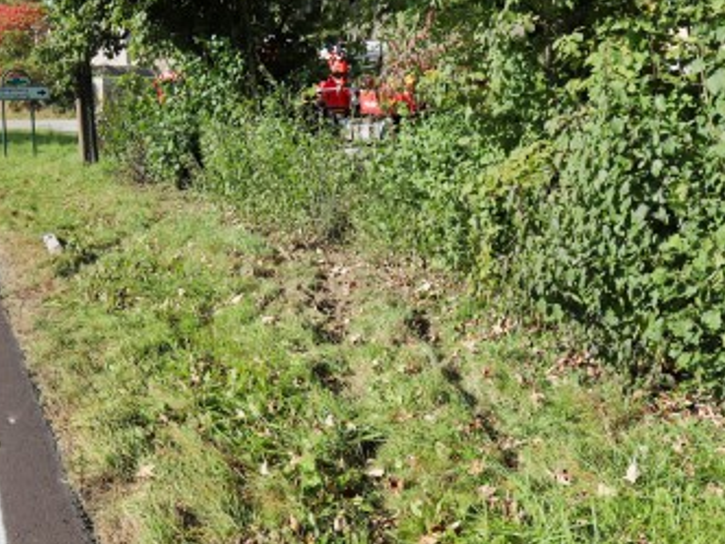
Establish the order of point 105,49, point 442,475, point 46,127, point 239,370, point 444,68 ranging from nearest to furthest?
point 442,475
point 239,370
point 444,68
point 105,49
point 46,127

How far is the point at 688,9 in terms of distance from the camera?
155 inches

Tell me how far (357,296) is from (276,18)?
5.27 metres

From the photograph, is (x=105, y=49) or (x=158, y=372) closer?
(x=158, y=372)

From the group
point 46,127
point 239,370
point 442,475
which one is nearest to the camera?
point 442,475

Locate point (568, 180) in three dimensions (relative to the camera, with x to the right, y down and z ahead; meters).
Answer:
(1.00, -0.45, 4.24)

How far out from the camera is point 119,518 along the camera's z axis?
3.31 m

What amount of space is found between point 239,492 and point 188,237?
4649 millimetres

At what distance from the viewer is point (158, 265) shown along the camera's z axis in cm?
695

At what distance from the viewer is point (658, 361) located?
418cm

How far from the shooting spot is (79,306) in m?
6.01

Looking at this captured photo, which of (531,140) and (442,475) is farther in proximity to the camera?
(531,140)

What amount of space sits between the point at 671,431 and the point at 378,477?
52.8 inches

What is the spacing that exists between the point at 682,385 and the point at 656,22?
1812 mm

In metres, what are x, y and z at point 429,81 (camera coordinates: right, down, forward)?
(0.45, -1.28, 5.83)

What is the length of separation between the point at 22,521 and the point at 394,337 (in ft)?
7.95

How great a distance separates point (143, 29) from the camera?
1016 cm

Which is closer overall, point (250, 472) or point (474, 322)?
point (250, 472)

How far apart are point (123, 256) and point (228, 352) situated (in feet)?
9.09

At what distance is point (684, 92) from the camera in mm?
3973

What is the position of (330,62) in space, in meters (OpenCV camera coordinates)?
(-0.36, -2.33, 9.52)

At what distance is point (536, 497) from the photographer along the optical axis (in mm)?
3341

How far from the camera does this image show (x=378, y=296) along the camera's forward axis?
5.86 metres
